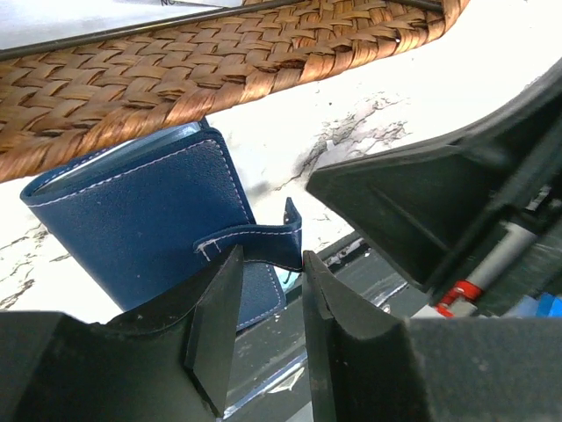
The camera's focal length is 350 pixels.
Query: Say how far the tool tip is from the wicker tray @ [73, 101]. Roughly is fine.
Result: 4in
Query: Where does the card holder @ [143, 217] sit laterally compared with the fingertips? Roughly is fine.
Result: 2in left
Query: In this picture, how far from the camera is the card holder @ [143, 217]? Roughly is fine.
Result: 5in
